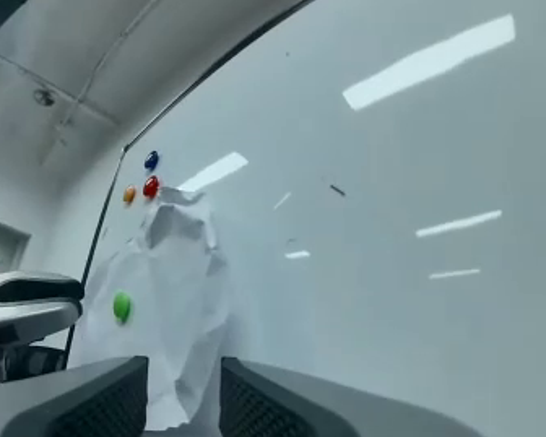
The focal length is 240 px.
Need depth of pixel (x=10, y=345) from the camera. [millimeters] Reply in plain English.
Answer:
Pixel (x=10, y=345) sits about 110 mm away.
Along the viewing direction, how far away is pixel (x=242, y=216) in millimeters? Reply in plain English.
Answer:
Roughly 180 mm.
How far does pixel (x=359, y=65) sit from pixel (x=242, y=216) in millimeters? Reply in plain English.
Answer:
I get 141 mm.
